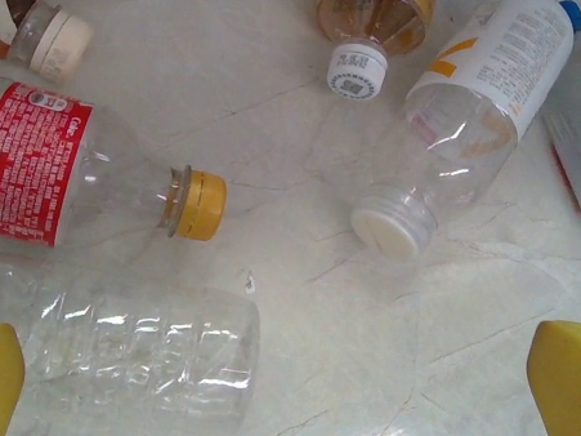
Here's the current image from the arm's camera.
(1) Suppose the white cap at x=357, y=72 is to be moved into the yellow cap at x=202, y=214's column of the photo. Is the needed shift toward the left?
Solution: Yes
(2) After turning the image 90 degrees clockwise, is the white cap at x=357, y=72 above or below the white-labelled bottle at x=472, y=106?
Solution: Above
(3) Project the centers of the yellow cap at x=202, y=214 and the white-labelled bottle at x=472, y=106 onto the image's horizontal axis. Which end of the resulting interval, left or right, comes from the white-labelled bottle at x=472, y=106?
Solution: Right
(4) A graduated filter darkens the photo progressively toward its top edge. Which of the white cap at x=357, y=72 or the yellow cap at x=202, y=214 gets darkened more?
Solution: The white cap
